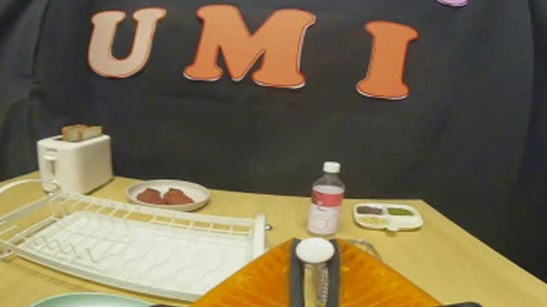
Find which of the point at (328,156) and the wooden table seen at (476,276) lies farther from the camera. The point at (328,156)
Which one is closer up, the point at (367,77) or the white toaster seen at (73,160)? The white toaster seen at (73,160)
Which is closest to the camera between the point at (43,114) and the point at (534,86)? The point at (534,86)
